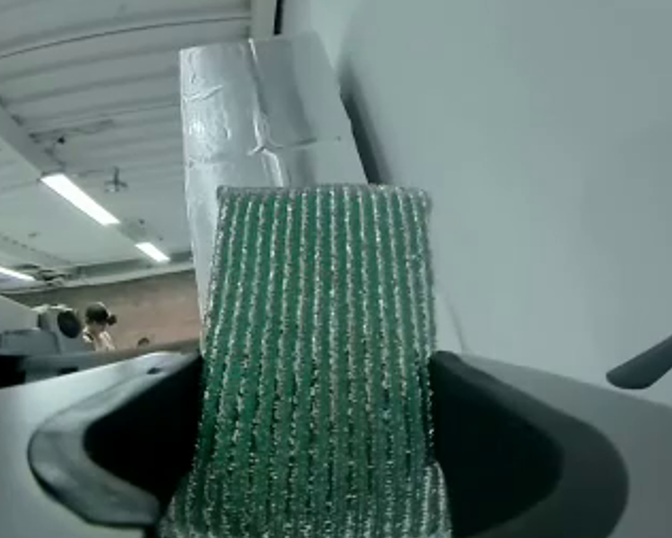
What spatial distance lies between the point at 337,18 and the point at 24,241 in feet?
16.68

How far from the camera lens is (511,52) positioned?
1.008ft

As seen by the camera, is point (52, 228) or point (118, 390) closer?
point (118, 390)

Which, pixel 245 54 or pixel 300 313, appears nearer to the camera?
pixel 300 313

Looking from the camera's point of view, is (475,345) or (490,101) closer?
(490,101)

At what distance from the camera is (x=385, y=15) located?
50.9 cm

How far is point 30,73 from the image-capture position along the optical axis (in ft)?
3.96

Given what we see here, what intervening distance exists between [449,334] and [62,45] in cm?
223.5

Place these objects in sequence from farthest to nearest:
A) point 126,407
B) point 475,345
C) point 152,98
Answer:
1. point 152,98
2. point 475,345
3. point 126,407

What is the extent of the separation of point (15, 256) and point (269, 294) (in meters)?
6.07

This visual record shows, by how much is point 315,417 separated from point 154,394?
0.167 ft

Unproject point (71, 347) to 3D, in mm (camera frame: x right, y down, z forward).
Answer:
(-149, 52, 153)

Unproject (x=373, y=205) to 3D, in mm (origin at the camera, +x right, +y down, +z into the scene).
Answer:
(14, -23, 118)

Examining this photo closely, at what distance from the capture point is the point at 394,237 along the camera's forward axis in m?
0.12

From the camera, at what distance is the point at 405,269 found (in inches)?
4.48

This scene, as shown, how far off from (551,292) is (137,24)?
2.07 metres

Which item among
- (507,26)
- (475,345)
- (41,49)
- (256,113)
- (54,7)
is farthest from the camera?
(41,49)

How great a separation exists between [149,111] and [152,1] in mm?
945

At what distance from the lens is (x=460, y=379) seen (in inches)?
3.71

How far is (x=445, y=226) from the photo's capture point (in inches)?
20.75

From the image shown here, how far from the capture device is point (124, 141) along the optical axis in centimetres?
214.8

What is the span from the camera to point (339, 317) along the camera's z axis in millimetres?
109

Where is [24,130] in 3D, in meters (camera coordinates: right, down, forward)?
(-2.324, -0.906, 1.614)
